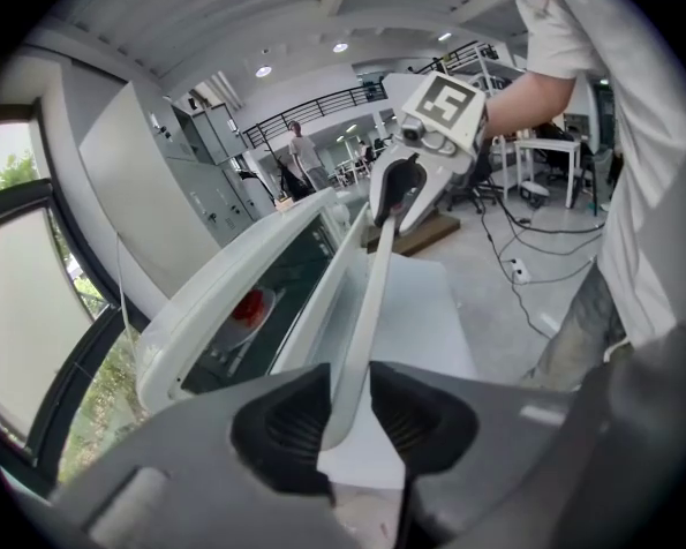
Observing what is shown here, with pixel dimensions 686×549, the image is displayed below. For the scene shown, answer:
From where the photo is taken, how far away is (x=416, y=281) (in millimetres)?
407

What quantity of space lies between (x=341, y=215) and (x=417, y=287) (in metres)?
0.239

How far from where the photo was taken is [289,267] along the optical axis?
1.436 ft

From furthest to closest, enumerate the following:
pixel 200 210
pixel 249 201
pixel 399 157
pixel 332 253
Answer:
pixel 249 201, pixel 200 210, pixel 332 253, pixel 399 157

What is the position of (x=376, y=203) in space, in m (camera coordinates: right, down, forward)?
(0.043, -0.093, 0.216)

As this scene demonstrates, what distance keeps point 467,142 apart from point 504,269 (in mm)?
1411

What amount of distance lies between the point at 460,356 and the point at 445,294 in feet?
0.460

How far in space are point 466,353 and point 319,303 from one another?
0.879 ft

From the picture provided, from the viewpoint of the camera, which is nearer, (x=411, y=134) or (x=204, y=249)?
(x=411, y=134)

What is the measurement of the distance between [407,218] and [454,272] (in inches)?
51.24

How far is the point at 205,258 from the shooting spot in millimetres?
604

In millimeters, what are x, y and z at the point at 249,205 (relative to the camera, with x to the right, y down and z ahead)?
(-668, -494, 1122)

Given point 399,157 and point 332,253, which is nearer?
point 399,157

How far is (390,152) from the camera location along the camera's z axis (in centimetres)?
19.5

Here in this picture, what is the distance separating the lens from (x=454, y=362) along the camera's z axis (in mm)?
234

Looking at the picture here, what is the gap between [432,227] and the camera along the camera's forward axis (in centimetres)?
169.2

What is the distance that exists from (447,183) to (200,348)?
29.9 cm

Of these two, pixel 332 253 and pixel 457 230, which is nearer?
pixel 332 253

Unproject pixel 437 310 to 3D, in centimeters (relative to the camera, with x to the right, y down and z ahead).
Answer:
(18.9, 7.2, 31.9)

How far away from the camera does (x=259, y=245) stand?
7.40 inches

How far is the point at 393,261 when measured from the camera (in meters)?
0.514

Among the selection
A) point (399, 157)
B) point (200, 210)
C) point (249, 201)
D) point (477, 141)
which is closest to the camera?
point (477, 141)

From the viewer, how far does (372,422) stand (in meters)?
0.219
